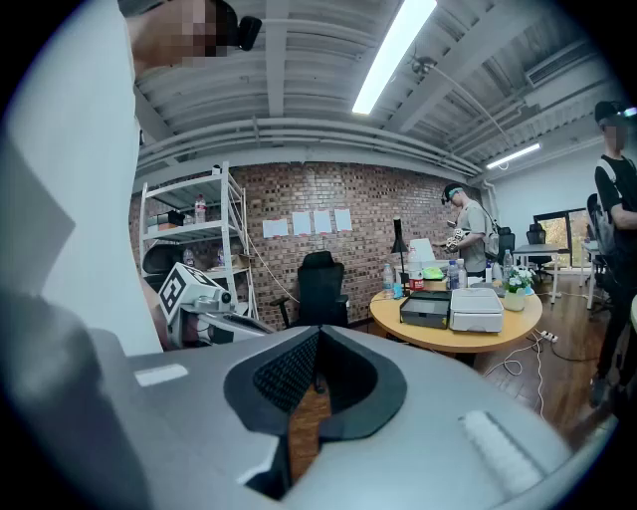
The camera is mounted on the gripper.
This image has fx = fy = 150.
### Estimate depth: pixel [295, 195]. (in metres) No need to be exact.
1.8 meters

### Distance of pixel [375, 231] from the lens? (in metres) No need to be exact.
2.0 meters

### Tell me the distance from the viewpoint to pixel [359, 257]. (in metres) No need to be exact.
2.0 meters

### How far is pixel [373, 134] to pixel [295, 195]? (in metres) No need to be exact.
1.5 meters

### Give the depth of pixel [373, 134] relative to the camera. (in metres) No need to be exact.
1.8 meters

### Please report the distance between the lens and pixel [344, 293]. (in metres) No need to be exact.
1.9 meters

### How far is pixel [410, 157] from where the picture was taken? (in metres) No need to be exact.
2.1 meters

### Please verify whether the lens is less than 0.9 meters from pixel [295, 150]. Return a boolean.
False

